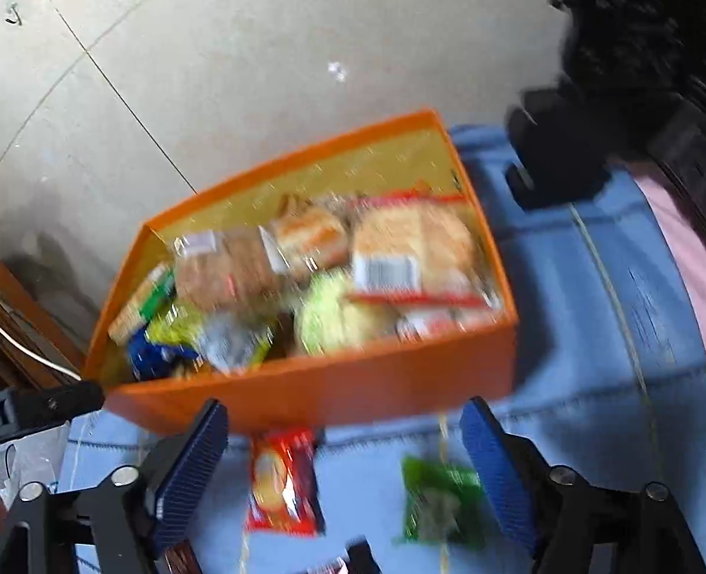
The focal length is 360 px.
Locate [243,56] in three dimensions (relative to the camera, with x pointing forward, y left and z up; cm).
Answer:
(30.0, 10.8, 23.4)

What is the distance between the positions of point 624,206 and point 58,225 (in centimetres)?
80.0

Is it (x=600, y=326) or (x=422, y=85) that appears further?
(x=422, y=85)

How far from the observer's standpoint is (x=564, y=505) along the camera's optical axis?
0.060 m

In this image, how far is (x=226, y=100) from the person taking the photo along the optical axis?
0.340m

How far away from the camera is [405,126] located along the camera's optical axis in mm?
285

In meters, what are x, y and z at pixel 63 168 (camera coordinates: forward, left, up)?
(0.385, 0.420, 0.180)

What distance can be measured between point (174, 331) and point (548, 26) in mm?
432

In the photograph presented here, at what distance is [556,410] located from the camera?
209mm

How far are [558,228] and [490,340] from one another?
20.2 cm

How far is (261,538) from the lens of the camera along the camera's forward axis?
0.226 meters

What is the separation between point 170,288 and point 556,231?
0.329 metres

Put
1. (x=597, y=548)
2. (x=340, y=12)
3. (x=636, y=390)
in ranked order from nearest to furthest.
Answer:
(x=597, y=548)
(x=636, y=390)
(x=340, y=12)

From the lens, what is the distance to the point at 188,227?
1.223 ft

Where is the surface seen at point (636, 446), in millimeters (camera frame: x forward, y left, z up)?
(168, -190, -102)

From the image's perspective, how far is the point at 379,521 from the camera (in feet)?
0.685

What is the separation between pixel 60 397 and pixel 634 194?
1.573 ft

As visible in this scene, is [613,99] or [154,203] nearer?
[613,99]

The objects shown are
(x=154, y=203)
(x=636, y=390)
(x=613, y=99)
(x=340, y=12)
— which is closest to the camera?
(x=636, y=390)

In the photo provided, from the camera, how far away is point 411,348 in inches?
6.24

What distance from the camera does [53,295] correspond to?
644mm

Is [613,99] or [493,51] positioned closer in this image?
[613,99]

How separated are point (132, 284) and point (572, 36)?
1.513 feet
